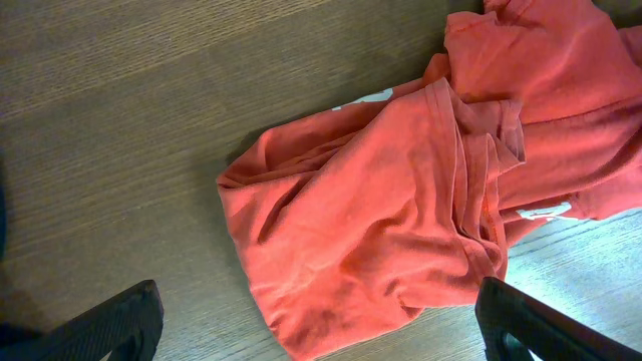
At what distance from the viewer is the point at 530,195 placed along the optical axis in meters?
0.268

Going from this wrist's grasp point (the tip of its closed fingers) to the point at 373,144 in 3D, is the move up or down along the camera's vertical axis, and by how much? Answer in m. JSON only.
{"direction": "up", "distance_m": 0.061}

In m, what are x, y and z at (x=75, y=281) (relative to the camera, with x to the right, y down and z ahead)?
(-0.207, 0.084, 0.271)

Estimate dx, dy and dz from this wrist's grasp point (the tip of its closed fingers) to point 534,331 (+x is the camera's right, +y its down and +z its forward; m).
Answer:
(0.048, -0.001, -0.025)

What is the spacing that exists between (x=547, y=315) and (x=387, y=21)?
25.4 cm

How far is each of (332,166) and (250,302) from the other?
0.472ft

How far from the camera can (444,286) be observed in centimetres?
26.8

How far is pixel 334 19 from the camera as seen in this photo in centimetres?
26.3

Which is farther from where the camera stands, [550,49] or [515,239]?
[515,239]

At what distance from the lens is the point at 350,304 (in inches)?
10.82

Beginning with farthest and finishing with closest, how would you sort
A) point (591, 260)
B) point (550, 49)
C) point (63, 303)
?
point (591, 260)
point (63, 303)
point (550, 49)

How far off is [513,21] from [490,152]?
0.109m

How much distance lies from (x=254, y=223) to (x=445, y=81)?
0.177 metres

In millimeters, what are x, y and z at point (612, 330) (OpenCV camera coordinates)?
(291, 150, 323)

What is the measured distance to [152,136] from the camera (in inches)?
10.32

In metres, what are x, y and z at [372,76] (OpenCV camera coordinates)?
(0.042, -0.087, 0.271)

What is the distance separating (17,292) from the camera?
268 millimetres

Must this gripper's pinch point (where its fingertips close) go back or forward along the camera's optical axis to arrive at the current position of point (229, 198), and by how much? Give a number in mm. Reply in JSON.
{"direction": "forward", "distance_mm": 150}

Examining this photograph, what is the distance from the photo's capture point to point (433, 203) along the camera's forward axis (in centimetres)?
25.6

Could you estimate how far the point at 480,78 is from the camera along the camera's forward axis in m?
0.257

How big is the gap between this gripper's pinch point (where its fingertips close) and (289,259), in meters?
0.165

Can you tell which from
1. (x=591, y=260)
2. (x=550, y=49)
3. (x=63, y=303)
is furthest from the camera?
(x=591, y=260)

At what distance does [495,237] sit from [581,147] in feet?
0.333

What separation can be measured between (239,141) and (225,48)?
2.94 inches

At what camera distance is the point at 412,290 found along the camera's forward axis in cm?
27.4

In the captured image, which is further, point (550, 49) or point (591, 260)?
point (591, 260)

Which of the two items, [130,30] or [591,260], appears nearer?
[130,30]
